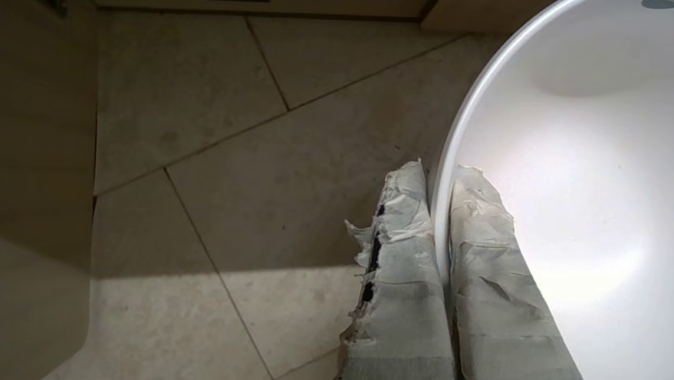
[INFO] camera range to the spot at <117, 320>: 0.70m
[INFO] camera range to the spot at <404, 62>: 0.72m
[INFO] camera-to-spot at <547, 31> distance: 0.10m
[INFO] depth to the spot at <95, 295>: 0.70m
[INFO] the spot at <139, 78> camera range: 0.70m
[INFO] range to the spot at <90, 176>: 0.64m
